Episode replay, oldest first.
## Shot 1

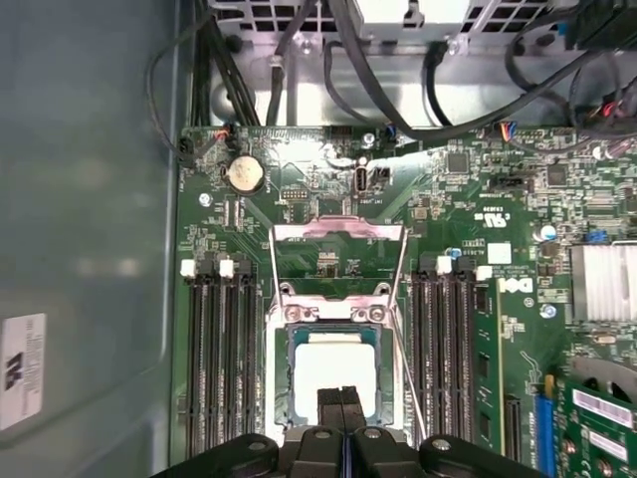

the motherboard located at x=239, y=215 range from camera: 22.7 centimeters
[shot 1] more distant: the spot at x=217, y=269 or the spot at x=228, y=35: the spot at x=228, y=35
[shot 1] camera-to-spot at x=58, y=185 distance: 12.7 centimeters
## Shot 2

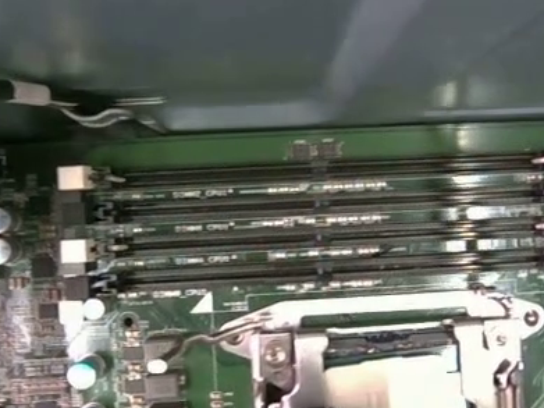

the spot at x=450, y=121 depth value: 17.2 centimeters
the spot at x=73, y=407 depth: 16.8 centimeters
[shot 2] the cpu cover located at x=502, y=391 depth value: 16.5 centimeters
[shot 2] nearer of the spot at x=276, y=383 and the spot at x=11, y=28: the spot at x=11, y=28
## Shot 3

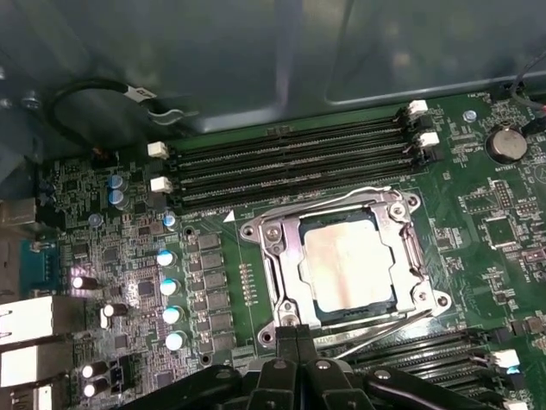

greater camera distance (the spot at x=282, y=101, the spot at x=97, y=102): the spot at x=282, y=101
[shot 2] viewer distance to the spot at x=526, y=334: 17.1 centimeters
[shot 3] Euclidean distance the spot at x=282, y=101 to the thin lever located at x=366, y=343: 13.6 centimeters
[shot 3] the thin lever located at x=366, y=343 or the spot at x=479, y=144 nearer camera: the thin lever located at x=366, y=343
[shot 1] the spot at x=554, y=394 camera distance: 20.4 centimeters
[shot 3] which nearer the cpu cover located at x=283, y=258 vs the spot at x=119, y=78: the spot at x=119, y=78
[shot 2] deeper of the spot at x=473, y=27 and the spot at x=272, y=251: the spot at x=272, y=251
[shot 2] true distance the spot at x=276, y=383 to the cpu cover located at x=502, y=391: 7.0 centimeters
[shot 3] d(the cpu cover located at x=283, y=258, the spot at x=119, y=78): 11.5 centimeters
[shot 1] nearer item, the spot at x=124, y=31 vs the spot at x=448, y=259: the spot at x=124, y=31
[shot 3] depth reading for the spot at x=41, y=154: 16.1 centimeters
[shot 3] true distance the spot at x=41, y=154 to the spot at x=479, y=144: 23.9 centimeters
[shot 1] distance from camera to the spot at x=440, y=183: 22.9 centimeters
